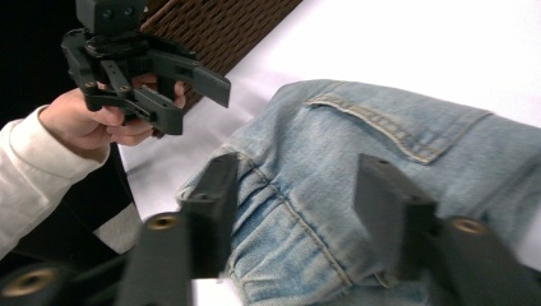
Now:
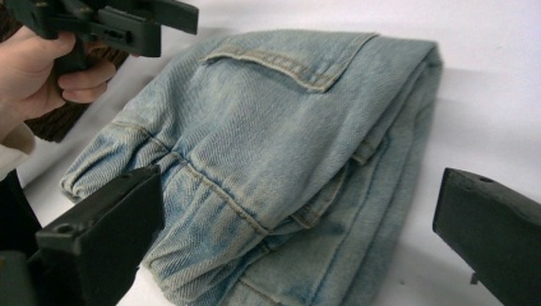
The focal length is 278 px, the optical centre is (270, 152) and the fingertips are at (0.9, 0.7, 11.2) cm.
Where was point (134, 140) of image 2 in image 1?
[242, 169]
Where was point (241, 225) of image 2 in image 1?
[332, 274]
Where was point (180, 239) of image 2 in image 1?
[273, 270]
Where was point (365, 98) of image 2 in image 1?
[469, 181]
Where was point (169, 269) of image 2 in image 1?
[260, 294]
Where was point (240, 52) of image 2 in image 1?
[345, 106]
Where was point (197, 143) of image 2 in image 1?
[295, 183]
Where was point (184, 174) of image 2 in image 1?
[282, 210]
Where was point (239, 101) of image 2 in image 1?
[340, 154]
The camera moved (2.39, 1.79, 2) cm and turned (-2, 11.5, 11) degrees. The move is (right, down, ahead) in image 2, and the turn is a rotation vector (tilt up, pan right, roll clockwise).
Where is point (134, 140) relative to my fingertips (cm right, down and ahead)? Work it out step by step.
In image 1: (242, 169)
Lens distortion: small
Without the rotation = (242, 169) rotated by (2, -11.5, -11) degrees = (187, 171)
Parallax in x = 187 - 134 = 53 px
Pixels from centre = 187 - 270 = -83 px
Depth = (focal length * move right - pixels from centre * move ahead) / parallax = (278 * 2.39 - (-83) * 2) / 53 = (664.42 - (-166)) / 53 = 830.42 / 53 = 15.7 cm
Right of the camera = (x - centre x) * depth / focal length = (134 - 270) * 15.7 / 278 = -7.7 cm
Down from the camera = (y - centre y) * depth / focal length = (140 - 152) * 15.7 / 278 = -0.7 cm
Offset = (right, down, depth) - fingertips = (-7.7, -0.7, 15.7) - (0.9, 0.7, 11.2) = (-8.6, -1.4, 4.5) cm
Is that point where the fingertips would close? no
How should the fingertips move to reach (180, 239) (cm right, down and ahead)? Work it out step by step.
In image 1: (273, 270)
Lens distortion: small
Without the rotation = (273, 270) rotated by (2, -11.5, -11) degrees = (239, 262)
Parallax in x = 239 - 180 = 59 px
Pixels from centre = 239 - 270 = -31 px
Depth = (focal length * move right - pixels from centre * move ahead) / parallax = (278 * 2.39 - (-31) * 2) / 59 = (664.42 - (-62)) / 59 = 726.42 / 59 = 12.3 cm
Right of the camera = (x - centre x) * depth / focal length = (180 - 270) * 12.3 / 278 = -4.0 cm
Down from the camera = (y - centre y) * depth / focal length = (239 - 152) * 12.3 / 278 = 3.8 cm
Offset = (right, down, depth) - fingertips = (-4.0, 3.8, 12.3) - (0.9, 0.7, 11.2) = (-4.9, 3.1, 1.1) cm
Is that point where the fingertips would close? no
